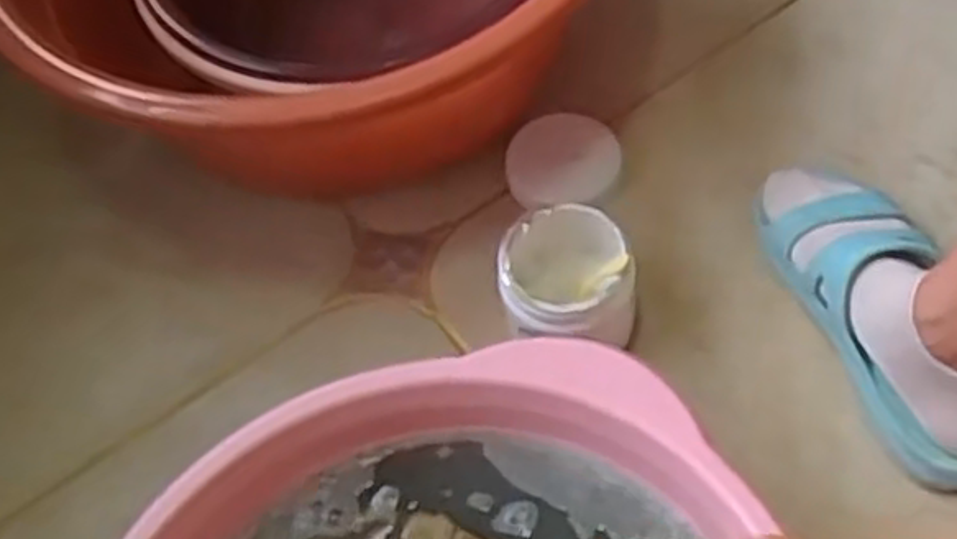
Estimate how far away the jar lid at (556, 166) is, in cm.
80.0
